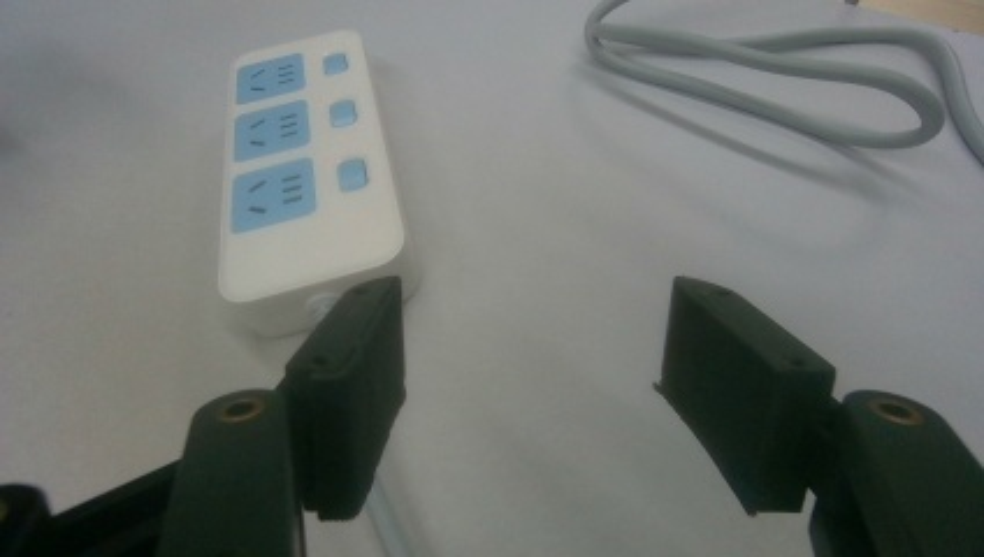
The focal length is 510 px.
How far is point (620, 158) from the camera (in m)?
0.24
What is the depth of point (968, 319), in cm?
18.3
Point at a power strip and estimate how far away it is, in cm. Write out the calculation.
Location: (316, 237)
Endpoints: (223, 203), (388, 164)
Size in pixels = √((388 − 223)² + (203 − 164)²) = 170 px
Actual size ≈ 6.9 cm
Distance = focal length × actual size ÷ size in pixels = 510 × 6.9 ÷ 170 = 20.7 cm
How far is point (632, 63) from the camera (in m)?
0.27
